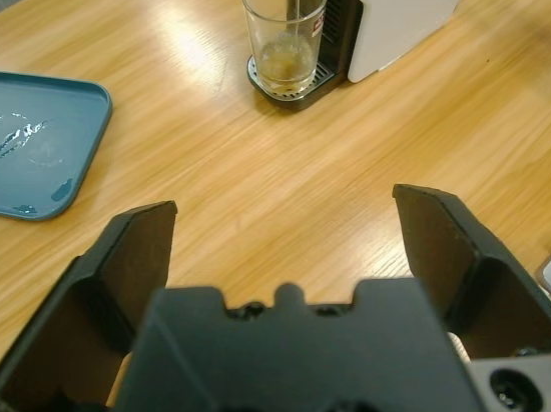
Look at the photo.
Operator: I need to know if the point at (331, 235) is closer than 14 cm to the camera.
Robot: nope
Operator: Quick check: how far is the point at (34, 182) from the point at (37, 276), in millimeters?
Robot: Approximately 102 mm.
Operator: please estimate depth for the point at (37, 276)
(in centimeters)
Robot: 28.3 cm, roughly.
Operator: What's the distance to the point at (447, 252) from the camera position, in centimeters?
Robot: It's roughly 8.5 cm from the lens.
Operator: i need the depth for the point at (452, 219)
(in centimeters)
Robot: Depth: 8.5 cm.
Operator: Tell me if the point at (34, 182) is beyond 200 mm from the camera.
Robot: yep
